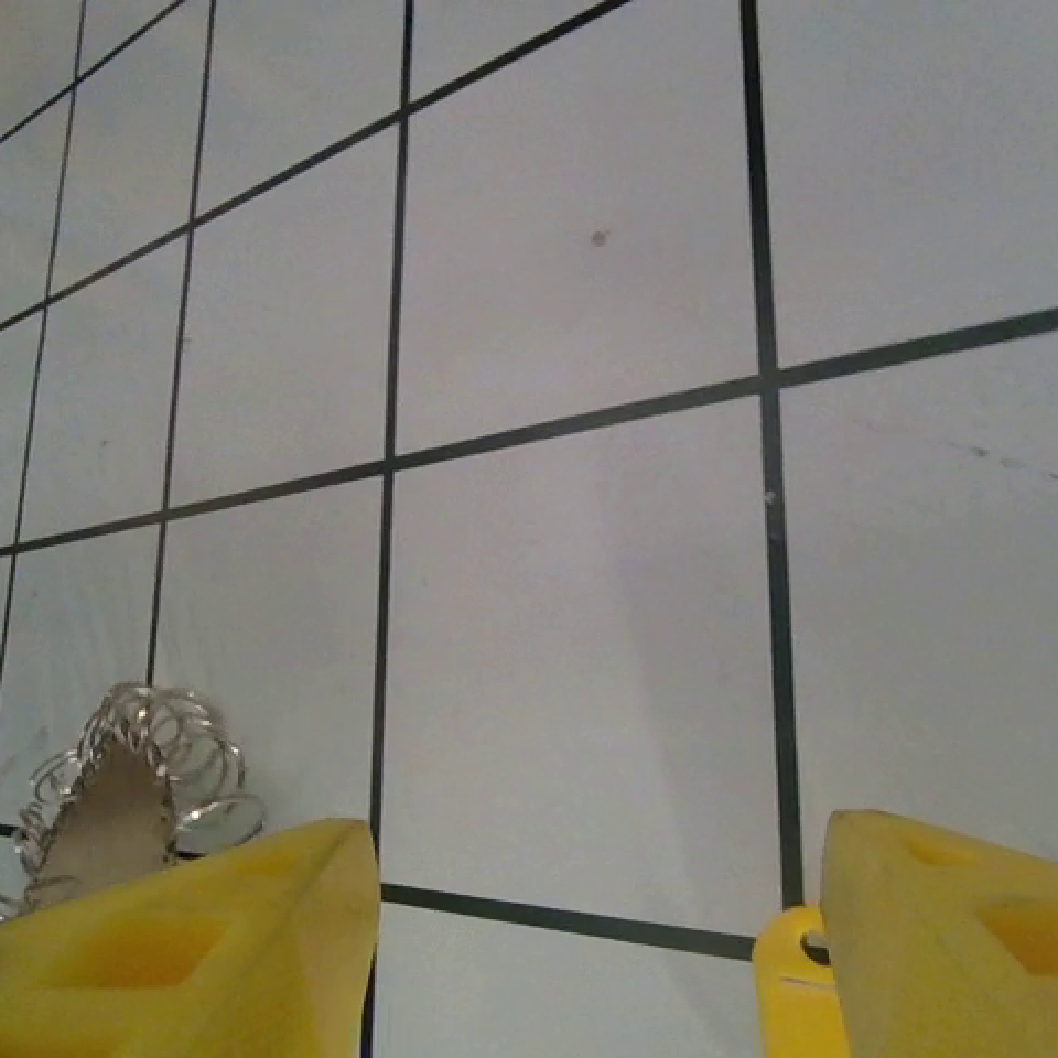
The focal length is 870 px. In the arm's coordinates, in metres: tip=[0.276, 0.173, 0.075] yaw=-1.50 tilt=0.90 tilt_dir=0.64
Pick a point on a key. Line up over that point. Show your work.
Key: at (783, 962)
Going straight down, the gripper lands at: (816, 821)
Error right in the image ≈ -0.003 m
Error up in the image ≈ -0.020 m
Image right, in the arm's axes = (cos(yaw), sin(yaw)) = (cos(-1.50), sin(-1.50)) = (0.071, -0.997)
Image up, in the arm's axes = (-sin(yaw), cos(yaw)) = (0.997, 0.071)
Move = error right * image right + error up * image up = -0.003 * (0.071, -0.997) + (-0.020) * (0.997, 0.071) = (-0.020, 0.002) m
Goal = tip + move = (0.276, 0.173) + (-0.020, 0.002) = (0.256, 0.175) m
Distance to move = sqrt((-0.020)^2 + 0.002^2) = 0.02010 m
Lined up before the move (within 0.02 m)? 0.02010 >= 0.02, so no
